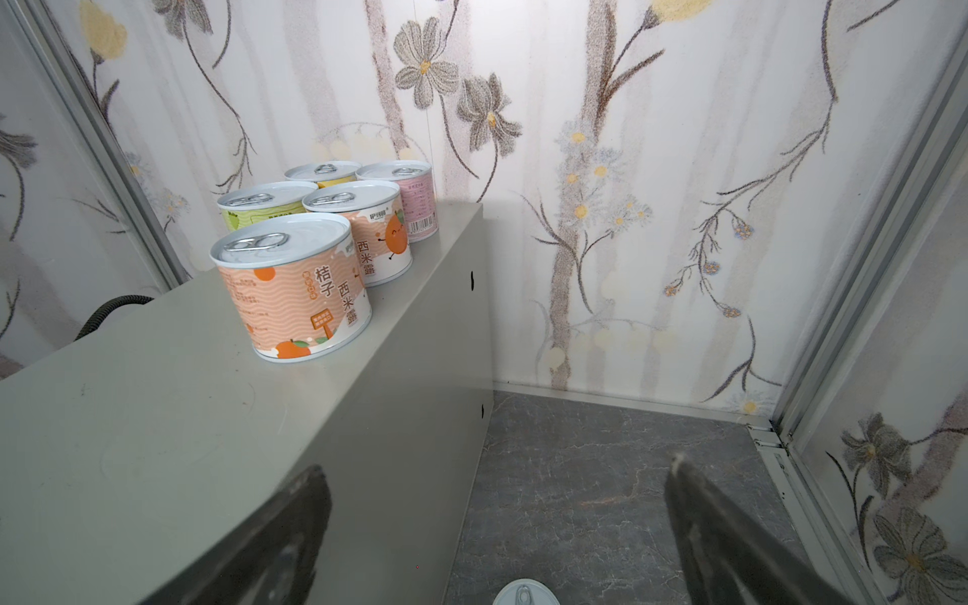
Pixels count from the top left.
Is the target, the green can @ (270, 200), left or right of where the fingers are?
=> Pretty sure it's left.
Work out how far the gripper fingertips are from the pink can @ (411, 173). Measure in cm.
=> 30.2 cm in a straight line.
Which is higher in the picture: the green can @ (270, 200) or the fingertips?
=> The green can @ (270, 200) is higher in the picture.
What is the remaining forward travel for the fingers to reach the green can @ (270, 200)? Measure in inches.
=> Something like 8.8 in.
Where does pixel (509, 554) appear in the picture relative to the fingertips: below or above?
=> Pixel (509, 554) appears below the fingertips in the picture.
